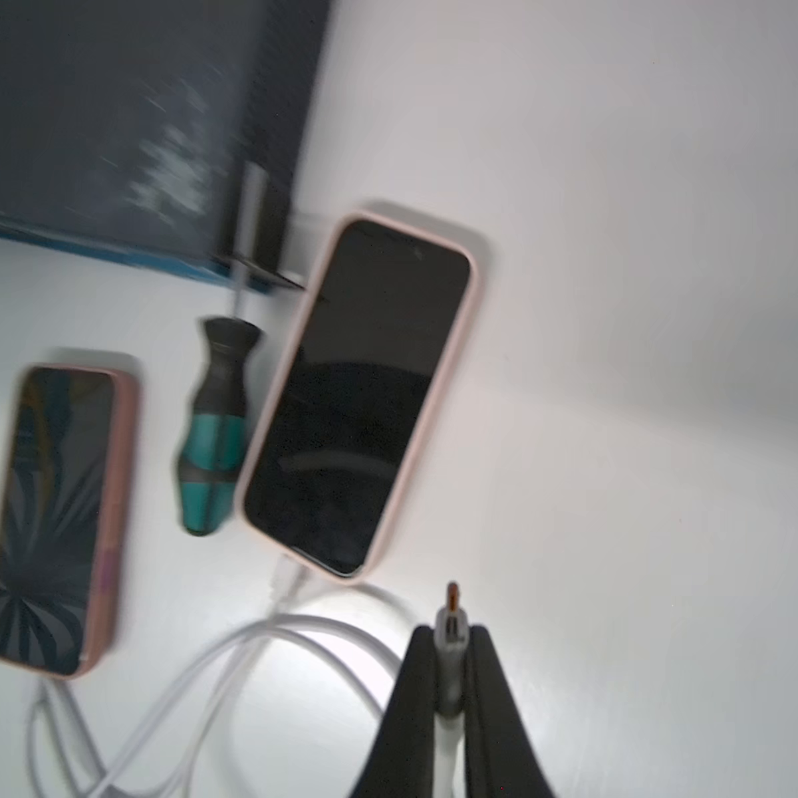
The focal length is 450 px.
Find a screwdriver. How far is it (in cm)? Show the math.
Location: (212, 455)
Edges: (197, 535), (261, 168)
Span in pixels = sqrt((261 - 197)^2 + (535 - 168)^2) = 373 px
True span: about 15.6 cm
Depth = focal length * true span / span in pixels = 450 * 15.6 / 373 = 18.8 cm
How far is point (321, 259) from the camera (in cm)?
21.3
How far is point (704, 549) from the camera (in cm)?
17.7
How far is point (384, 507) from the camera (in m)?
0.20
